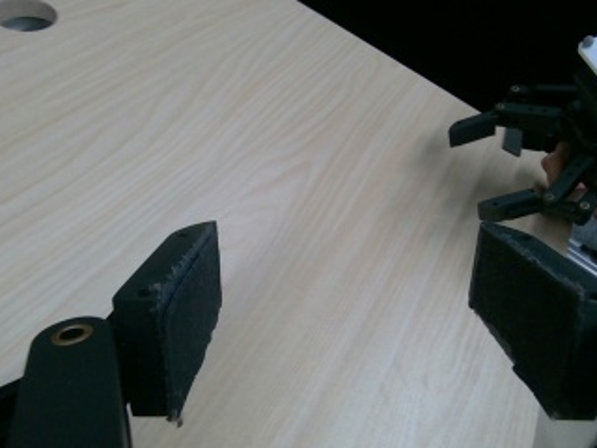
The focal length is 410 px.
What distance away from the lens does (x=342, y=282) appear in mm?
287

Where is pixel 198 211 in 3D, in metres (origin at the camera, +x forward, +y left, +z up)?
(0.291, 0.071, 0.009)

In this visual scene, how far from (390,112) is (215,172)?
0.20 metres

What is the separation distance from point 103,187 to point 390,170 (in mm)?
231

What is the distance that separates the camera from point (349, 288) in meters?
0.28

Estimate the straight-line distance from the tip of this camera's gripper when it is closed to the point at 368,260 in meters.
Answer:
0.19

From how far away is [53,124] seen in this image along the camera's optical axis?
0.982 feet

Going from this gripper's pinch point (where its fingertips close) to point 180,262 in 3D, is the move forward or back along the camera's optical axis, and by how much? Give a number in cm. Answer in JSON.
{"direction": "back", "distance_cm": 3.3}

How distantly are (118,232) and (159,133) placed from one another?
0.09 metres

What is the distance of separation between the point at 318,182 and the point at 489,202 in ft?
0.43

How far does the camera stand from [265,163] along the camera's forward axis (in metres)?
0.33

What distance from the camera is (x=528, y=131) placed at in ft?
1.15

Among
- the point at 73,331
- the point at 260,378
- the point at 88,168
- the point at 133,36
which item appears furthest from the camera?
the point at 133,36

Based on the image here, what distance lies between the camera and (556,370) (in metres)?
0.07

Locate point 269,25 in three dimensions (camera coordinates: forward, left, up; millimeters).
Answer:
(436, 31, 214)

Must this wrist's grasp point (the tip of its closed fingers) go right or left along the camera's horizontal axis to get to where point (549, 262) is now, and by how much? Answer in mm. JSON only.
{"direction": "right", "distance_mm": 35}

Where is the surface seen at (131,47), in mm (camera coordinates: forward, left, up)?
(365, 149, 158)

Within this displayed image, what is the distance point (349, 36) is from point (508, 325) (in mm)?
446

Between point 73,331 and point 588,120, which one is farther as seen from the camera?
point 588,120

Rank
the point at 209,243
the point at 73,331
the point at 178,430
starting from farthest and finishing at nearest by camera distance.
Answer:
the point at 178,430 → the point at 209,243 → the point at 73,331

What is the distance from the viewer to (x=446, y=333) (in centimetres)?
28.5

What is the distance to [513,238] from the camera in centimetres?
8.6

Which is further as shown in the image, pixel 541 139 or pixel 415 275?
pixel 541 139

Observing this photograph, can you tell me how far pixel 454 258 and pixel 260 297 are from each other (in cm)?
16.2

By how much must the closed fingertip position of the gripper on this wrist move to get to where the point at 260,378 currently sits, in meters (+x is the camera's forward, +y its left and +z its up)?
(0.126, 0.036, -0.083)

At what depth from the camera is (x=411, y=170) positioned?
0.37 meters

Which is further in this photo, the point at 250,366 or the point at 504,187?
the point at 504,187
